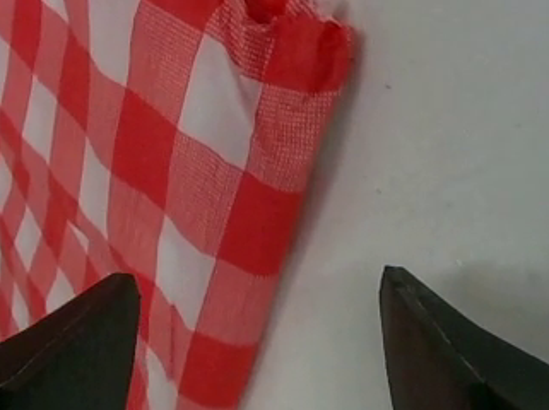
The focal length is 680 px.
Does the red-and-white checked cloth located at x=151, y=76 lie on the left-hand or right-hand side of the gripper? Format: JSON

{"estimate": "left"}

